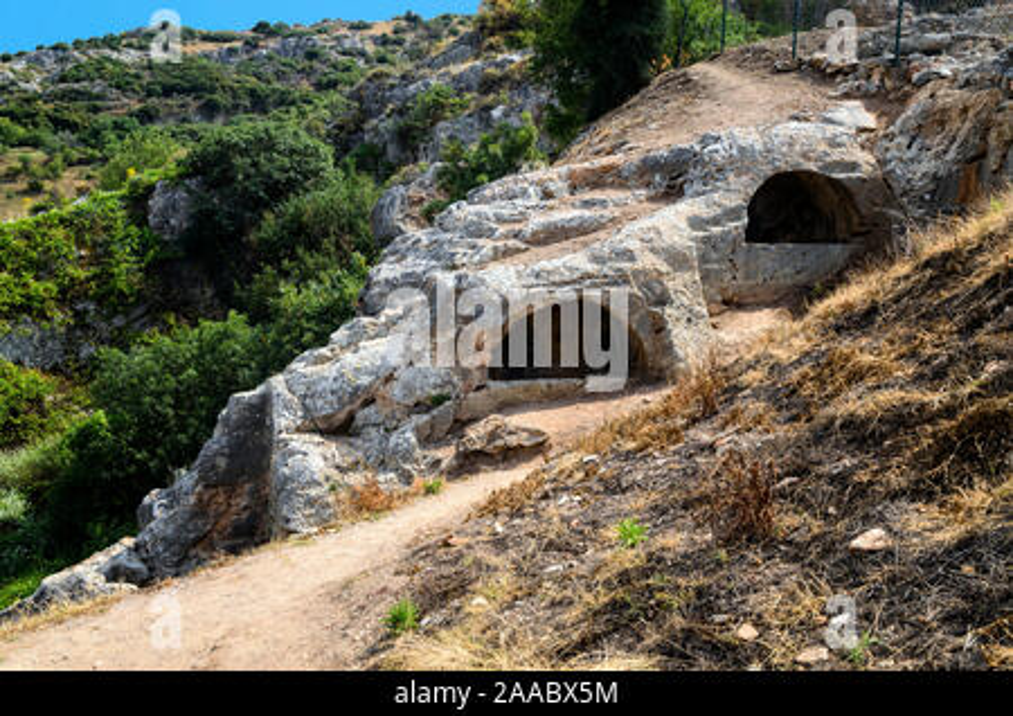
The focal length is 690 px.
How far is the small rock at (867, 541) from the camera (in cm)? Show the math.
Opposite edges: (848, 547), (892, 538)
Real size ≈ 25.2 cm
Apparent size = √((892 − 848)² + (547 − 538)²) = 45 px
Distance from the camera = focal length × real size ÷ apparent size = 690 × 25.2 ÷ 45 = 386.4 cm
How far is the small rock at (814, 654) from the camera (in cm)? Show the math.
Opposite edges: (794, 657), (831, 655)
Real size ≈ 17.6 cm
Apparent size = √((831 − 794)² + (657 − 655)²) = 37 px
Distance from the camera = focal length × real size ÷ apparent size = 690 × 17.6 ÷ 37 = 328.2 cm
